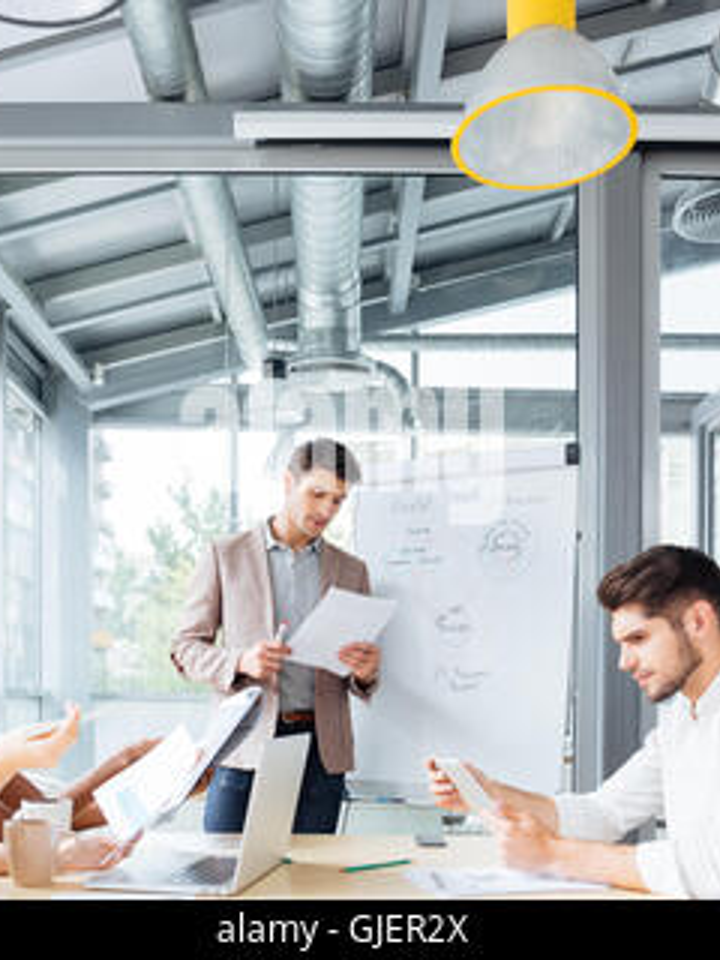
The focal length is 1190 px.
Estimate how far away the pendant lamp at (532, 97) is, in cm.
206.1
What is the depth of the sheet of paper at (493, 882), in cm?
173.2
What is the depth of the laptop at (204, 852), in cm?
178.1
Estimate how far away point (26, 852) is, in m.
1.70
